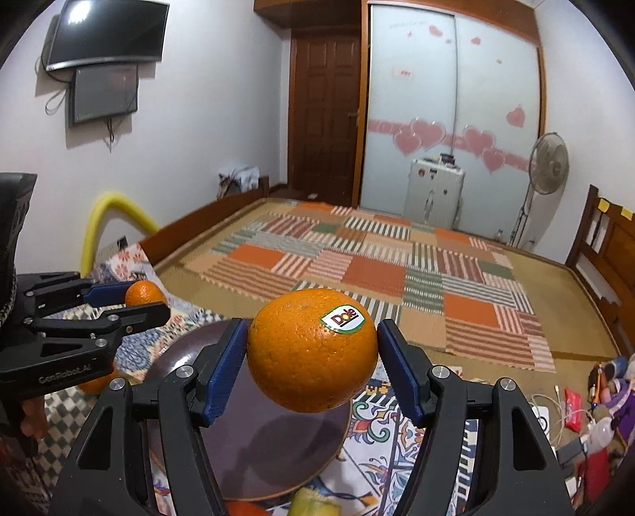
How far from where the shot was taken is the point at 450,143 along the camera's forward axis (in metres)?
1.480

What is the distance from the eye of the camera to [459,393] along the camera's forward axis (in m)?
0.058

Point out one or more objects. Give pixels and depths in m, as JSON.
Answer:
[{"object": "stickered orange", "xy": [311, 349], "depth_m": 0.092}]

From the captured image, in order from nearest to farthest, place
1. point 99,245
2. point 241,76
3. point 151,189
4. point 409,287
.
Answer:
point 409,287
point 99,245
point 151,189
point 241,76

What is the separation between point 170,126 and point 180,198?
50.1cm

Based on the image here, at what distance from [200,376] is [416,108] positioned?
202.9cm

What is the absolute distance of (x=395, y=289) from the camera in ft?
2.164

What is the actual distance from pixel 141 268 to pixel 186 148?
117.2cm

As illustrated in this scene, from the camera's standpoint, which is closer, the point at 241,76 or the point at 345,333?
the point at 345,333

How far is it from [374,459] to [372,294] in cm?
50.9

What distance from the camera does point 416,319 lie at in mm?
557

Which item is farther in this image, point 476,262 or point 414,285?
point 476,262

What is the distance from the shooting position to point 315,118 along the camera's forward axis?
229.9 cm

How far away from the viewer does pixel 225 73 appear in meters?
1.423

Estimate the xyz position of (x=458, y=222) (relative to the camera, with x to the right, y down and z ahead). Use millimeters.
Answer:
(1217, -332, 1724)

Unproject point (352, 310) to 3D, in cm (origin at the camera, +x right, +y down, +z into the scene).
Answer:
(1.9, 2.1, 10.8)

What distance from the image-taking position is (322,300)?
11.0 centimetres

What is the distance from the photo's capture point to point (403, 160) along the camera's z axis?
170.2 centimetres
